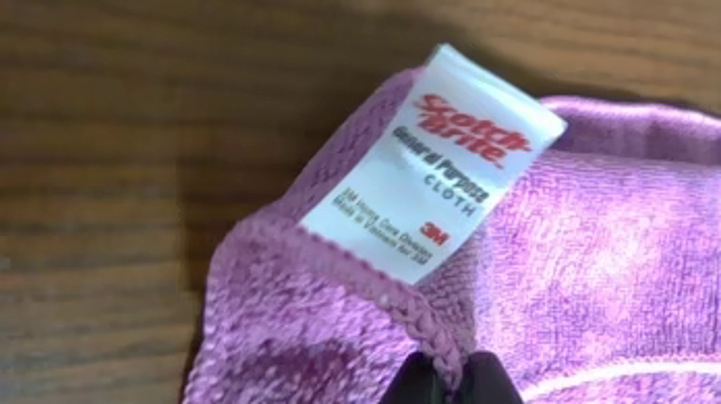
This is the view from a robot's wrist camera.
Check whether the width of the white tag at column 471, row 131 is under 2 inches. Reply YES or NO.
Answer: YES
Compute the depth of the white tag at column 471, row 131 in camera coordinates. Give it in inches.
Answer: Depth: 5.3 inches.
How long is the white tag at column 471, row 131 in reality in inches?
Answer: It's 1.8 inches long.
